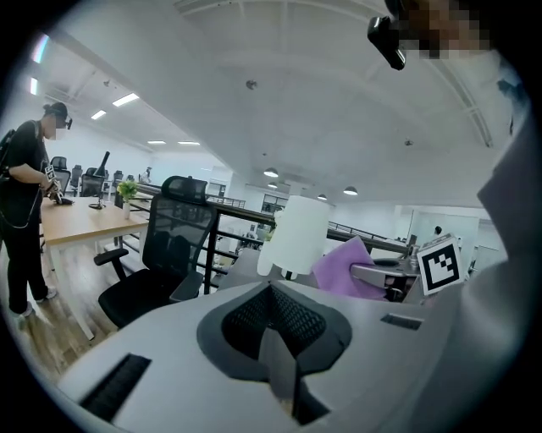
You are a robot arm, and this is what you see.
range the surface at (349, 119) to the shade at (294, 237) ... 3.51 metres
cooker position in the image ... can't see any cooker
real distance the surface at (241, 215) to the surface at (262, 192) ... 7.07 metres
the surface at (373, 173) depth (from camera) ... 3.74 metres
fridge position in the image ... no fridge in view
